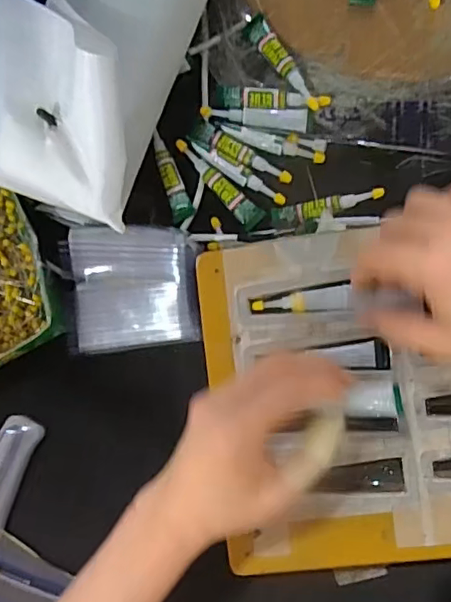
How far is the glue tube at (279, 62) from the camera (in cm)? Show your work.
Edge pixels: (249, 20), (318, 110)
Physical size ≈ 8.6 cm
Size in the image = √((318 - 249)² + (110 - 20)²) = 113 px
Focal length ≈ 540 px
Depth = focal length · physical size / size in the image = 540 · 8.6 / 113 = 41.1 cm
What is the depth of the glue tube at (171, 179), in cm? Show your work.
Edge pixels: (156, 130), (184, 224)
Physical size ≈ 7.5 cm
Size in the image = √((184 - 156)² + (224 - 130)²) = 98 px
Depth = focal length · physical size / size in the image = 540 · 7.5 / 98 = 41.3 cm
